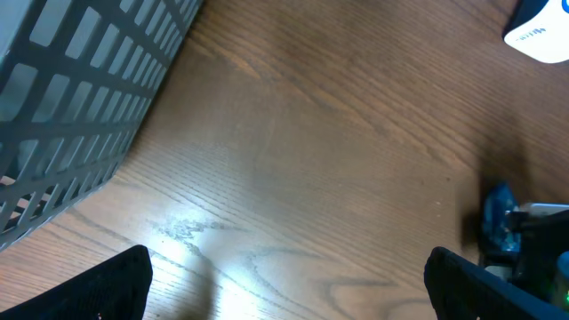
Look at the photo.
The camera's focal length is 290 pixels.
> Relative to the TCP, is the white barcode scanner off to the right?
Yes
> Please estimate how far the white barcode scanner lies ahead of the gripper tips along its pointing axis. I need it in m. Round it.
Around 0.32 m
